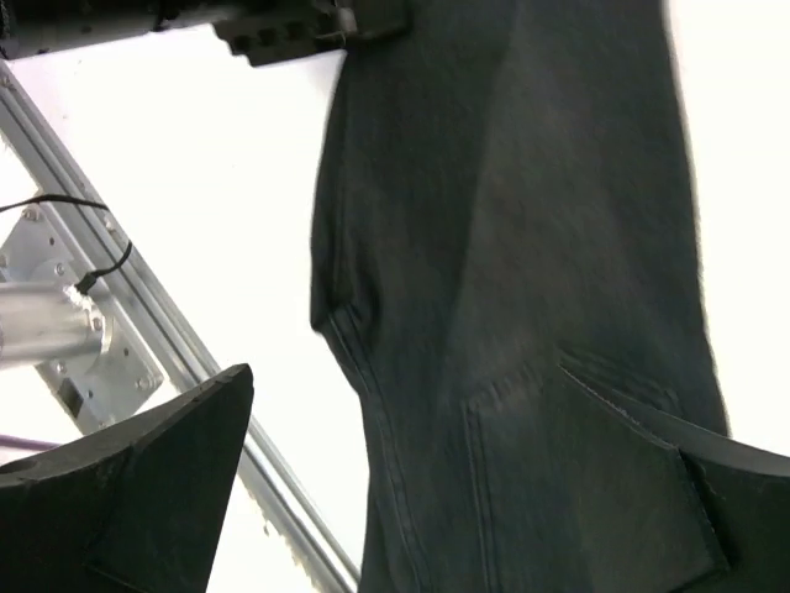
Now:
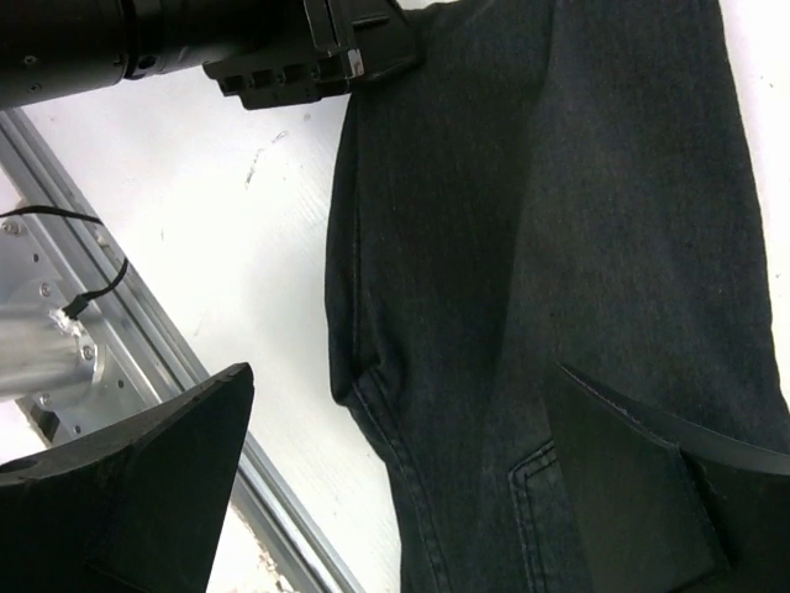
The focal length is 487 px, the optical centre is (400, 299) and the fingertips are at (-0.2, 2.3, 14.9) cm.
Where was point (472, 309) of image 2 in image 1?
[436, 251]
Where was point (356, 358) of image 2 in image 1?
[335, 296]
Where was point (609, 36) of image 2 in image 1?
[565, 7]
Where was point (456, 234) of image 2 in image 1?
[428, 185]
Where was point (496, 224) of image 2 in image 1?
[464, 177]
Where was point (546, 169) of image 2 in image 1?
[506, 127]
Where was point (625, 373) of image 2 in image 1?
[568, 314]
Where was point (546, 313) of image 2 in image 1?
[499, 256]
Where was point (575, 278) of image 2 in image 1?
[526, 226]
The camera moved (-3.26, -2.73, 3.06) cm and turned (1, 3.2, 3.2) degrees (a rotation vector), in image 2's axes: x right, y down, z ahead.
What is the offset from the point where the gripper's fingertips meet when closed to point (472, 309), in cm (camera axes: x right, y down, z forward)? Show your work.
Match in image 1: (436, 251)
Lens distortion: small
Without the rotation = (436, 251) rotated by (-1, -3.2, -3.2) degrees = (406, 259)
Disparity in x = 406 − 472 = -66 px
Pixels from centre = 406 − 400 = 6 px
Depth = (focal length × move right − pixels from centre × move ahead) ÷ disparity = (487 × (-3.26) − 6 × 3.06) ÷ (-66) = (-1587.62 − 18.36) ÷ (-66) = -1605.98 ÷ (-66) = 24.3 cm
Right of the camera = (x − centre x) × depth ÷ focal length = (472 − 400) × 24.3 ÷ 487 = 3.6 cm
Down from the camera = (y − centre y) × depth ÷ focal length = (309 − 299) × 24.3 ÷ 487 = 0.5 cm
Offset = (right, down, depth) − fingertips = (3.6, 0.5, 24.3) − (-0.2, 2.3, 14.9) = (3.8, -1.8, 9.4) cm
Is that point where the fingertips would close? no
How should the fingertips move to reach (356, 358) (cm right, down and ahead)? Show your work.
Match in image 1: (335, 296)
Lens distortion: small
Without the rotation = (335, 296) rotated by (-1, -3.2, -3.2) degrees = (307, 309)
Disparity in x = 307 − 356 = -49 px
Pixels from centre = 307 − 400 = -93 px
Depth = (focal length × move right − pixels from centre × move ahead) ÷ disparity = (487 × (-3.26) − (-93) × 3.06) ÷ (-49) = (-1587.62 − (-284.58)) ÷ (-49) = -1303.04 ÷ (-49) = 26.6 cm
Right of the camera = (x − centre x) × depth ÷ focal length = (356 − 400) × 26.6 ÷ 487 = -2.4 cm
Down from the camera = (y − centre y) × depth ÷ focal length = (358 − 299) × 26.6 ÷ 487 = 3.2 cm
Offset = (right, down, depth) − fingertips = (-2.4, 3.2, 26.6) − (-0.2, 2.3, 14.9) = (-2.2, 0.9, 11.7) cm
Is that point where the fingertips would close? no
